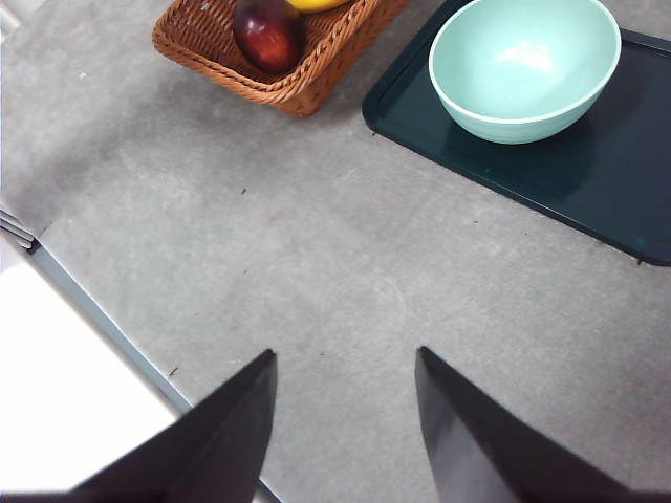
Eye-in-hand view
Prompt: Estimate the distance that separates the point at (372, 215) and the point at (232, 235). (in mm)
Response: Looks like 119 mm.

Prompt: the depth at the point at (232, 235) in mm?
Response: Close to 393 mm.

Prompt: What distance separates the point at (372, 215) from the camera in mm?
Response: It's 363 mm away.

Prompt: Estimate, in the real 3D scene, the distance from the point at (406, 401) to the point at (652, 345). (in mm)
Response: Straight line: 148 mm.

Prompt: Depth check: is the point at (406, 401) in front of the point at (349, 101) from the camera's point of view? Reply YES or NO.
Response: YES

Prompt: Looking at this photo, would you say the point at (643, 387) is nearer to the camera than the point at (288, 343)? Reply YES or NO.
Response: YES

